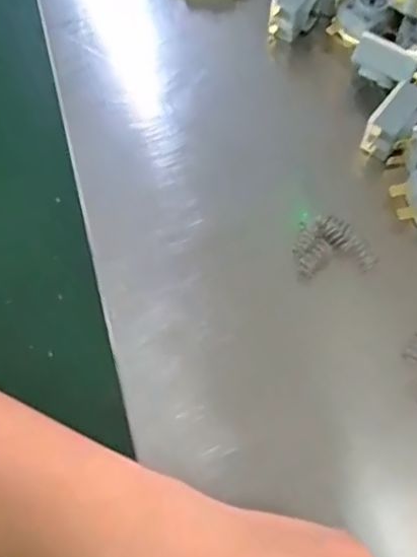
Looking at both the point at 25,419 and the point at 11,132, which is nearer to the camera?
the point at 25,419

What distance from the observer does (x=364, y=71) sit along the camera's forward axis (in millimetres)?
350

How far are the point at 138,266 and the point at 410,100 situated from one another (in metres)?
0.18

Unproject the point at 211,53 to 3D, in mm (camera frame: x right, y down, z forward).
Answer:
(2, -158, 413)

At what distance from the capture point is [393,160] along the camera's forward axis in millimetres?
337

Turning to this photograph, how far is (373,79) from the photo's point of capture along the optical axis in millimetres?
352

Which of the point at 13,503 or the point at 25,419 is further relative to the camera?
the point at 25,419

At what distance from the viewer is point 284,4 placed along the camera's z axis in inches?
14.26

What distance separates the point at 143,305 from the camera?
0.31 meters

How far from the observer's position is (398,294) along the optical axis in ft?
1.02

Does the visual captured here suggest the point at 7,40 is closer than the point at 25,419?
No

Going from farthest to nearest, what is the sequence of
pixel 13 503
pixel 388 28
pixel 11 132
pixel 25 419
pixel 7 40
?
1. pixel 11 132
2. pixel 7 40
3. pixel 388 28
4. pixel 25 419
5. pixel 13 503

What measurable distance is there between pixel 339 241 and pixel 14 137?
447mm

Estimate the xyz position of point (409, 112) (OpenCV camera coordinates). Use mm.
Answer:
(112, -93, 323)

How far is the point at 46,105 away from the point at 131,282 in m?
0.39

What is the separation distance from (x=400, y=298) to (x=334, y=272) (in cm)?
3.8

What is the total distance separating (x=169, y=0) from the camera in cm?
40.8

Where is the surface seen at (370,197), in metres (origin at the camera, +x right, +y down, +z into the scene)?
(0.095, -0.048, 0.343)

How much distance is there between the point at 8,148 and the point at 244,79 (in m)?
0.34

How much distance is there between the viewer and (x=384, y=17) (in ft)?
1.20

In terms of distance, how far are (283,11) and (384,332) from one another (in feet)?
0.68

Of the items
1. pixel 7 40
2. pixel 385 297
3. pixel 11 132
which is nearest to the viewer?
pixel 385 297

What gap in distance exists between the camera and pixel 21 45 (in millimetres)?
575
